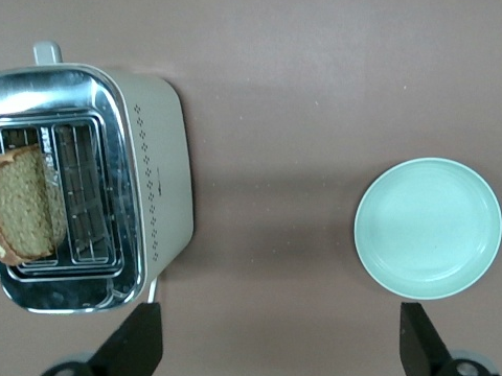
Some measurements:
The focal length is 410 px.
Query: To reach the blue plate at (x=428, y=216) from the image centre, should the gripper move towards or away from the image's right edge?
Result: towards
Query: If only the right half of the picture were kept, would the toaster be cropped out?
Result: yes
